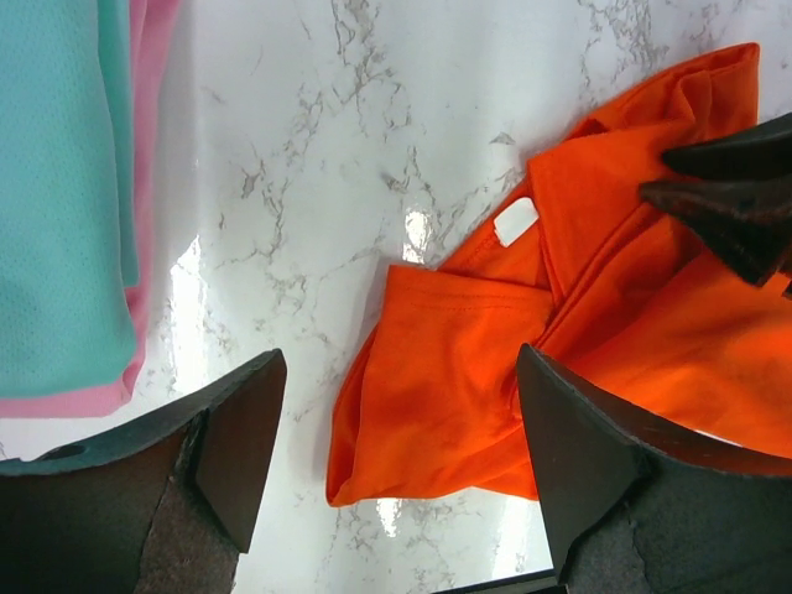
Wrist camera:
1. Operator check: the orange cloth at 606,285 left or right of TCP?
To center on the orange cloth at 606,285, the arm must translate right.
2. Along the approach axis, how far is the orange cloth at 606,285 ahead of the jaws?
The approach-axis offset between the TCP and the orange cloth at 606,285 is 10.5cm.
